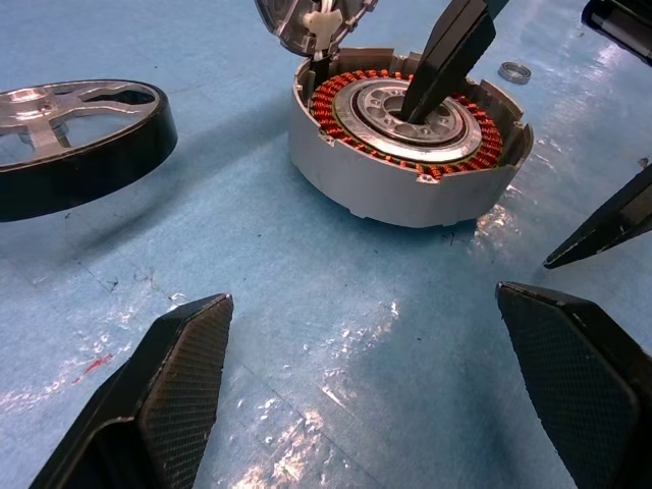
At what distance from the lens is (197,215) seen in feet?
0.455

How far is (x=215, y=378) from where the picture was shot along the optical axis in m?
0.093

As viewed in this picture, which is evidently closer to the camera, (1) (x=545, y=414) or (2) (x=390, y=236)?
(1) (x=545, y=414)

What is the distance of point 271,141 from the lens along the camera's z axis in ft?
0.571

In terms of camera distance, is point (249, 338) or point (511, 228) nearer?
point (249, 338)

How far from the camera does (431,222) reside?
13.5 cm

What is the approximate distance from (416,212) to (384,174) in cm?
1.8

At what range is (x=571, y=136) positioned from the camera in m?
0.213

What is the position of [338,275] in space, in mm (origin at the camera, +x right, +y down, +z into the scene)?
(4, 9, 131)

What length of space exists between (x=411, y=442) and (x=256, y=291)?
2.36 inches

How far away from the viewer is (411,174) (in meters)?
0.120

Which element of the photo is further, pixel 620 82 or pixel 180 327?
pixel 620 82

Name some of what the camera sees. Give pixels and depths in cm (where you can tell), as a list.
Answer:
- small metal ring (514,71)
- motor housing (408,143): 14.0 cm

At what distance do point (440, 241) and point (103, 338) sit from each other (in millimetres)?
113

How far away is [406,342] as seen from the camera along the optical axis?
120mm

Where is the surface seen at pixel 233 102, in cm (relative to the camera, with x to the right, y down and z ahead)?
(-4.4, -6.9, 18.9)

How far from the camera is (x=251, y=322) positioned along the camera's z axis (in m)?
0.115

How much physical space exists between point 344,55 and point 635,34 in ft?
0.322
